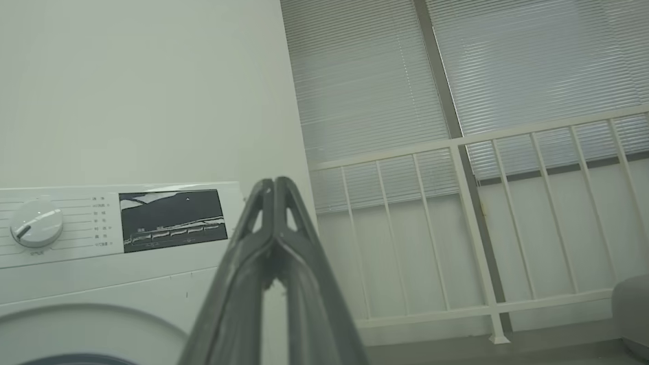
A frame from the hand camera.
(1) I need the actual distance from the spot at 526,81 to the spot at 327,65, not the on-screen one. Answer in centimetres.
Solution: Around 118.4 centimetres, point to point.
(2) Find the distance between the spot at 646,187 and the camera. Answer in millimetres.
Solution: I'd estimate 1878 millimetres.
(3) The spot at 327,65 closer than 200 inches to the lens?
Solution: Yes
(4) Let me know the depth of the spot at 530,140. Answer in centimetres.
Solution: About 202.7 centimetres from the camera.
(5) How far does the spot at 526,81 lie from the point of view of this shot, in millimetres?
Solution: About 2107 millimetres from the camera.
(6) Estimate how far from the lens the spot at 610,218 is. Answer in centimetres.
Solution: Close to 192.1 centimetres.
